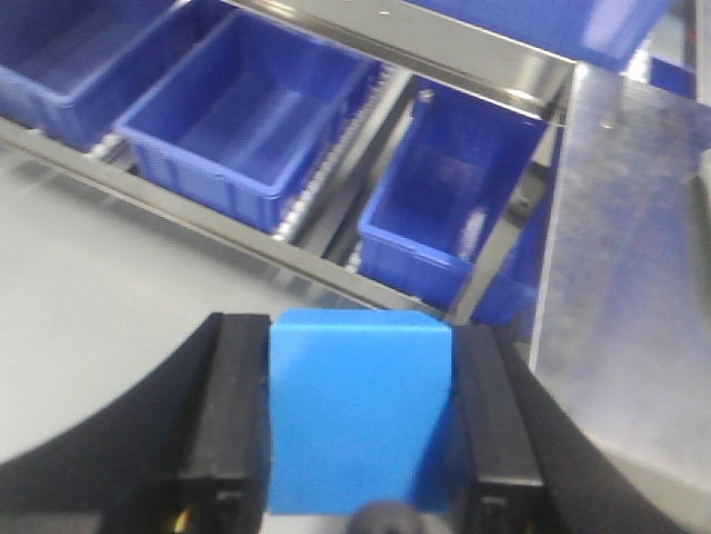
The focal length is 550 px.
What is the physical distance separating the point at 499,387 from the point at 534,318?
0.330 m

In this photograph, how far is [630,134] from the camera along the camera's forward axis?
21.44 inches

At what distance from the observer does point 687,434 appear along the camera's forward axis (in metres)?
0.354

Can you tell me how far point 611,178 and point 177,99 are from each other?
33.02 inches

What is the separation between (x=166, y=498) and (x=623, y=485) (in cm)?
5.9

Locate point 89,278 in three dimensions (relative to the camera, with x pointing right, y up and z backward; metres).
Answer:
(-0.512, -0.073, -1.124)

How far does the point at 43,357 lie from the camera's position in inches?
42.89

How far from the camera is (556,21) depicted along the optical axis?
54.9 centimetres

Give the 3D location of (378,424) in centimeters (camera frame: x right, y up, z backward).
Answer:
(0.7, -3.5, -10.7)

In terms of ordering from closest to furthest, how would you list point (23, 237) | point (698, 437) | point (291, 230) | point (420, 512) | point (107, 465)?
1. point (107, 465)
2. point (420, 512)
3. point (698, 437)
4. point (291, 230)
5. point (23, 237)

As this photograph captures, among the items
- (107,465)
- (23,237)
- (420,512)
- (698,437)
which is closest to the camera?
(107,465)

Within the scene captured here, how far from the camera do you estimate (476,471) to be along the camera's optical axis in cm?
7.8

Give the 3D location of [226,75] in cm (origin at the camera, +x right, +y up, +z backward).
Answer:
(-25.5, 36.8, -121.5)

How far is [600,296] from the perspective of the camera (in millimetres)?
417

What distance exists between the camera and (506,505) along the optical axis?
0.075 metres

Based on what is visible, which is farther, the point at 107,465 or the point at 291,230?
the point at 291,230

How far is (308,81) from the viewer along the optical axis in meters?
1.261

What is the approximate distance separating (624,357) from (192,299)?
0.947 meters

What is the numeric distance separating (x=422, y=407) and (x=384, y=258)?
0.855 meters

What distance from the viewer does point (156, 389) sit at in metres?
0.086

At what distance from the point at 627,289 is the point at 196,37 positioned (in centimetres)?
108.3

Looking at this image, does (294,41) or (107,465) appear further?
(294,41)

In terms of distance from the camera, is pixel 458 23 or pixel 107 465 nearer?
pixel 107 465
